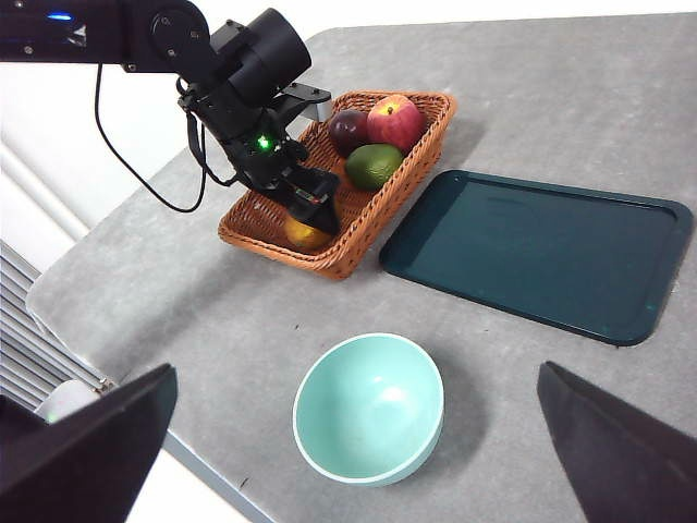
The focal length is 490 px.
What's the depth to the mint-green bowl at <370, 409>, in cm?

Looks like 42.0 centimetres.

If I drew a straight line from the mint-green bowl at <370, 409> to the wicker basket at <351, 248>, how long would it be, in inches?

6.7 inches

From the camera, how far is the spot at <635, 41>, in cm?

Roughly 64.3 centimetres from the viewpoint.

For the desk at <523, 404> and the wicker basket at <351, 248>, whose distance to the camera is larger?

the wicker basket

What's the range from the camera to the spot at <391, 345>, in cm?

Depth: 40.7 centimetres.

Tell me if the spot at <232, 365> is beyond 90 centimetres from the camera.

No

